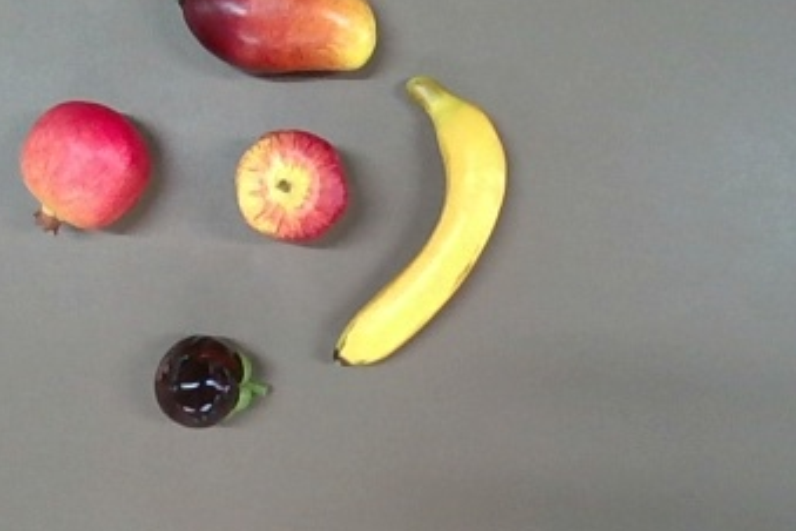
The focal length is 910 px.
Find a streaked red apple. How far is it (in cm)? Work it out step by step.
Location: (292, 184)
Edge pixels: (235, 186), (348, 186)
Span in the image = 348 - 235 = 113 px
True span ≈ 6.9 cm
Distance = focal length × true span / span in the image = 910 × 6.9 / 113 = 55.6 cm
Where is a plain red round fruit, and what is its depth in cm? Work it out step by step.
Location: (88, 167)
Edge pixels: (53, 109), (121, 219)
Span in the image = √((121 - 53)² + (219 - 109)²) = 129 px
True span ≈ 7.7 cm
Distance = focal length × true span / span in the image = 910 × 7.7 / 129 = 54.3 cm
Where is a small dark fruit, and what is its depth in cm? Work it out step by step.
Location: (198, 384)
Edge pixels: (157, 403), (249, 357)
Span in the image = √((249 - 157)² + (403 - 357)²) = 103 px
True span ≈ 6.8 cm
Distance = focal length × true span / span in the image = 910 × 6.8 / 103 = 60.1 cm
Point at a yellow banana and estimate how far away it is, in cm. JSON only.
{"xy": [442, 236], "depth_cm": 58.0}
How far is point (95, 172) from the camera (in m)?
0.555
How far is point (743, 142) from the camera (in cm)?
59.1
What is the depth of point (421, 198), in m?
0.612
